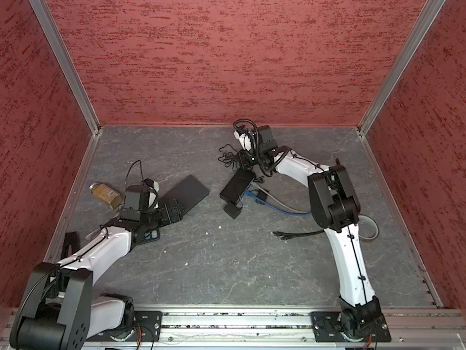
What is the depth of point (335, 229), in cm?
63.5
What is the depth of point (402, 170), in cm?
102.5
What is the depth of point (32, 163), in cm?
85.8
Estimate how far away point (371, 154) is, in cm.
122.5
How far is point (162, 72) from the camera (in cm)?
106.3
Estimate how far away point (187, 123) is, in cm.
127.1
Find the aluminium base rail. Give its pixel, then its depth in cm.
(431, 329), 76.9 cm
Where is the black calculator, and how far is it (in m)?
(152, 233), 0.907 m
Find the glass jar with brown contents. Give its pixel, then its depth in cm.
(110, 196), 95.7 cm
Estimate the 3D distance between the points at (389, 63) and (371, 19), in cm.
21.8
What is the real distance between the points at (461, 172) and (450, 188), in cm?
6.3
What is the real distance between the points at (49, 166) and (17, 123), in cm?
20.7
